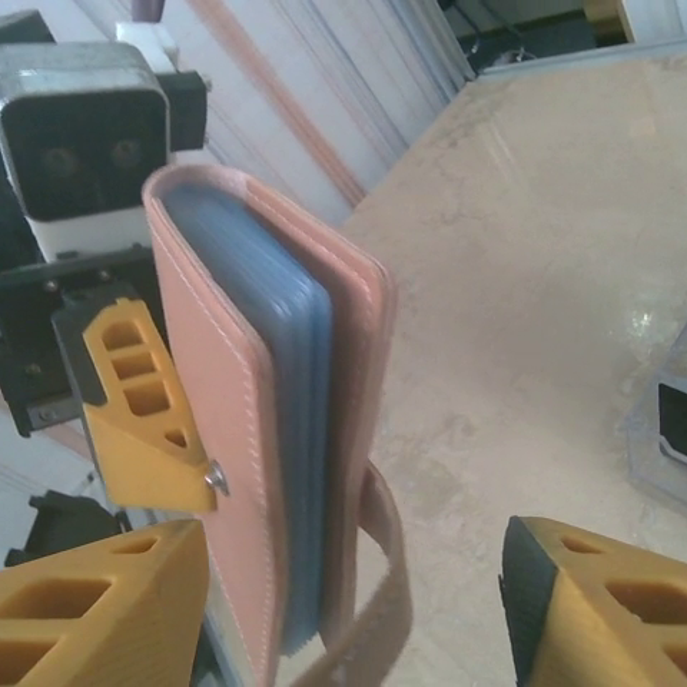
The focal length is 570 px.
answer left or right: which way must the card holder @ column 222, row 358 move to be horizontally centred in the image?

right

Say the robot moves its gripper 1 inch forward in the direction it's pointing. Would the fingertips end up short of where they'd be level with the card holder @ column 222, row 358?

no

